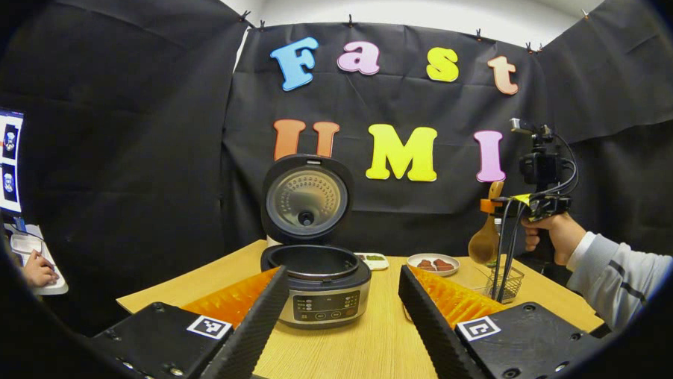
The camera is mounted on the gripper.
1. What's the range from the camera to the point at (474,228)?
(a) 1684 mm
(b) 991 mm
b
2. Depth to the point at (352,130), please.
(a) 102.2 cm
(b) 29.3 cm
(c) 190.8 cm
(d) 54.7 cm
a
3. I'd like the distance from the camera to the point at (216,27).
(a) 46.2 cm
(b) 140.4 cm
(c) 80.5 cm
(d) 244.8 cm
c
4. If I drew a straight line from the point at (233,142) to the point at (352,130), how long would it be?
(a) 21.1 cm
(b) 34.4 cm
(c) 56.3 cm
c
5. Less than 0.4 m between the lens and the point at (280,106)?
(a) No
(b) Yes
a
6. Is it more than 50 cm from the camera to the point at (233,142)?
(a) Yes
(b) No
a
